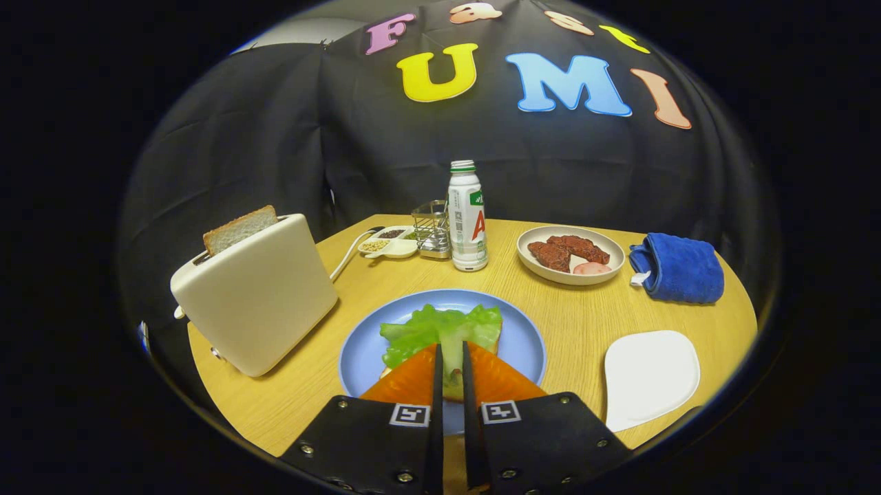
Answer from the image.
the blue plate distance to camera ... 198 millimetres
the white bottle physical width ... 57 millimetres
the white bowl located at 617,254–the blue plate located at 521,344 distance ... 289 millimetres
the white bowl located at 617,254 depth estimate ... 321 millimetres
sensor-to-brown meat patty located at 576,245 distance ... 389 millimetres
